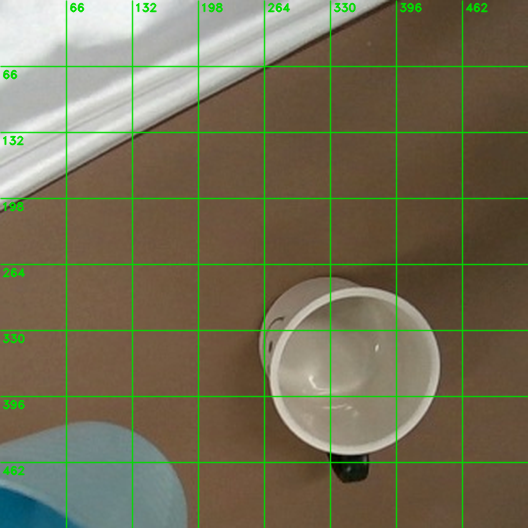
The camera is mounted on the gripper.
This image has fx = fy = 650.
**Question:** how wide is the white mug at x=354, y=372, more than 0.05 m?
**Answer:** Yes

